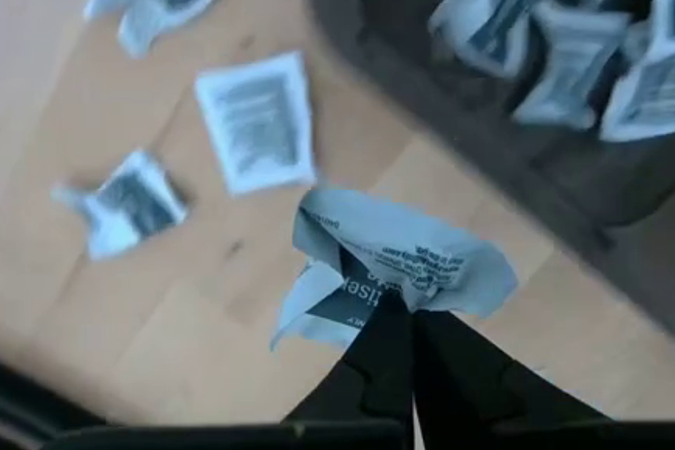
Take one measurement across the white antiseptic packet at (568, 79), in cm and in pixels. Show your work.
Physical span ≈ 4.7 cm
Edges: (559, 125), (583, 9)
Apparent span = √((583 - 559)² + (125 - 9)²) = 118 px
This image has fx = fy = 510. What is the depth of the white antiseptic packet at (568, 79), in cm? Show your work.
Distance from the camera = focal length × physical span / apparent span = 510 × 4.7 / 118 = 20.3 cm
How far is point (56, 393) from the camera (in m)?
0.292
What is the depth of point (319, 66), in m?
0.215
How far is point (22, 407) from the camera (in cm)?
27.9
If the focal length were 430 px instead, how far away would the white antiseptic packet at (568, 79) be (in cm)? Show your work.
Distance from the camera = focal length × physical span / apparent span = 430 × 4.7 / 118 = 17.1 cm
